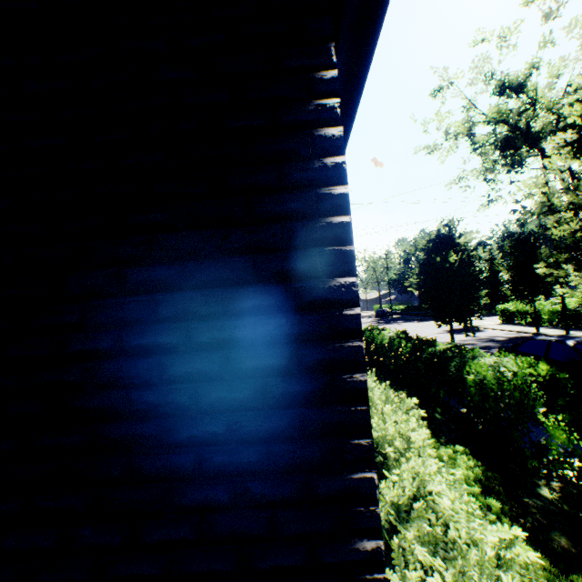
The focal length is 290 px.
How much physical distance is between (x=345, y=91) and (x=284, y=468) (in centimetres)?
247

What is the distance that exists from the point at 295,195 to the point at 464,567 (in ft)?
7.27

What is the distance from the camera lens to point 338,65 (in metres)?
2.02

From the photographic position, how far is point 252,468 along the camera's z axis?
1064 mm

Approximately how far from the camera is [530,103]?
21234 mm

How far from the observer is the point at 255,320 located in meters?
1.10

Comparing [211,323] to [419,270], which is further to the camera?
[419,270]

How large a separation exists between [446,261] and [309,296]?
1355 cm

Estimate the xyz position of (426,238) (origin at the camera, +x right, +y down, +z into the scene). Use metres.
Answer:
(6.41, -2.47, 13.72)

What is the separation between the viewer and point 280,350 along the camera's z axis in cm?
109

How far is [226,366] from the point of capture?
109 centimetres

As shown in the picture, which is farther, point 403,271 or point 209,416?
point 403,271

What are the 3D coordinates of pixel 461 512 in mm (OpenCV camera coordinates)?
(1132, 1470, 1932)

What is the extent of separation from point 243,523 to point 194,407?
0.45 meters

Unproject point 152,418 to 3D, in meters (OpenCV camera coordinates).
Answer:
(-0.52, 0.48, 1.08)

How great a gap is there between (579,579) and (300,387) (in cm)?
368

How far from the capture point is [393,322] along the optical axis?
41.3 metres

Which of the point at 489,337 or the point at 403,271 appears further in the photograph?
the point at 403,271

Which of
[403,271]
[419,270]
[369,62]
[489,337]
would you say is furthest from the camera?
[403,271]

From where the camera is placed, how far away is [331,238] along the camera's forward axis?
1.11 metres

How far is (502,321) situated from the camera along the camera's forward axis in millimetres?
27750

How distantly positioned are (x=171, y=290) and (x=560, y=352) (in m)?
10.3

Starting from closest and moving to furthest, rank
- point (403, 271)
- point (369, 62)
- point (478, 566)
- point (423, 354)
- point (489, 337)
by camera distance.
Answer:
point (478, 566) < point (369, 62) < point (423, 354) < point (489, 337) < point (403, 271)
